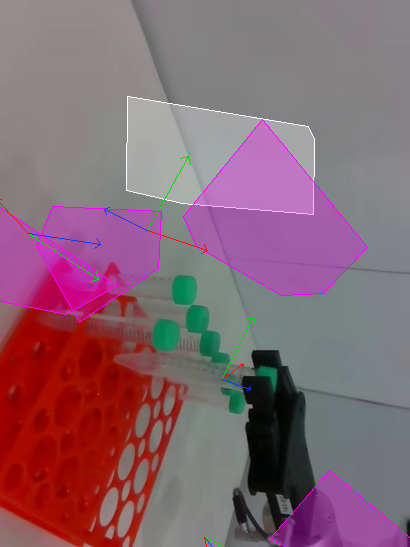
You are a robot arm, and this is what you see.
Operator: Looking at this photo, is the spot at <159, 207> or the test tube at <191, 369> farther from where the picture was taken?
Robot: the spot at <159, 207>
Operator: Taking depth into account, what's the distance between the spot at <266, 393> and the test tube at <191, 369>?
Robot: 7.2 cm
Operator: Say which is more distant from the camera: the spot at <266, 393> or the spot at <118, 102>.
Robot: the spot at <118, 102>
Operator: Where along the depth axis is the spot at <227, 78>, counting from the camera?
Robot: 50.2 cm
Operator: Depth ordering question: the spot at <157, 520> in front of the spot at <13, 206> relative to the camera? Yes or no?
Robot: no
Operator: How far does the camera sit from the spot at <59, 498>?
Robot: 36.4 cm
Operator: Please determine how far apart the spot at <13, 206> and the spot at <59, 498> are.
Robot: 20.5 cm
